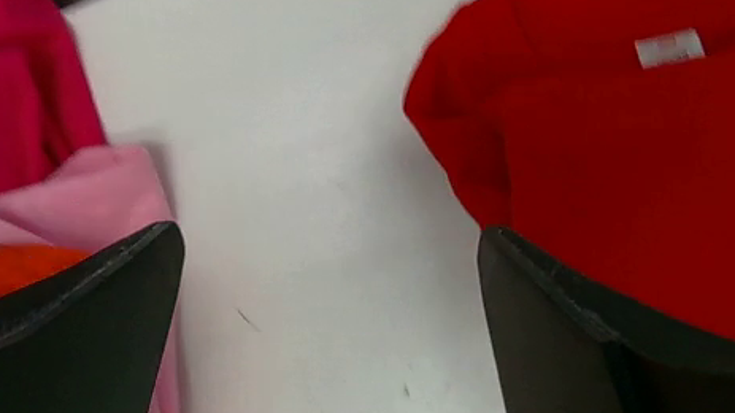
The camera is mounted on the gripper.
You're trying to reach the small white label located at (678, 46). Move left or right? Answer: Right
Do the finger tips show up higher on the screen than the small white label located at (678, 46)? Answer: No
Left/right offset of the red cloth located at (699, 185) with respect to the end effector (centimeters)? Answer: 15.7 cm to the right
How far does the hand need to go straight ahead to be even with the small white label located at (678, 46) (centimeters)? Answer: Roughly 13.8 cm
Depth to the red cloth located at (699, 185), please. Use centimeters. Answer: Roughly 27.0 cm
